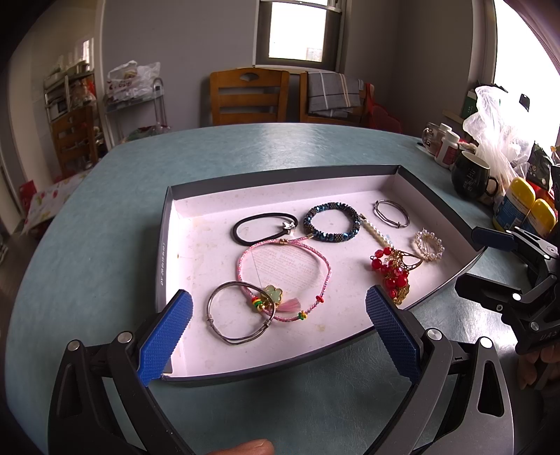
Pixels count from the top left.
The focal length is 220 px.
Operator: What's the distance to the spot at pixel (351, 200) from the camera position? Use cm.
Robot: About 25.4 centimeters.
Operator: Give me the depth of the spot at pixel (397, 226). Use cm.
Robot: About 22.1 centimeters.
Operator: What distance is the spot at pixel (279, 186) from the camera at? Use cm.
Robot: About 22.6 centimeters.
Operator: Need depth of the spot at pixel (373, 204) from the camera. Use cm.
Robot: About 25.2 centimeters.
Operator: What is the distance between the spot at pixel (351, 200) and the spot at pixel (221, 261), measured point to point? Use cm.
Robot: About 17.1 centimeters.
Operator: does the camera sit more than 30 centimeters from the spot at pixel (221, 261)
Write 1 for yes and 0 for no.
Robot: 0
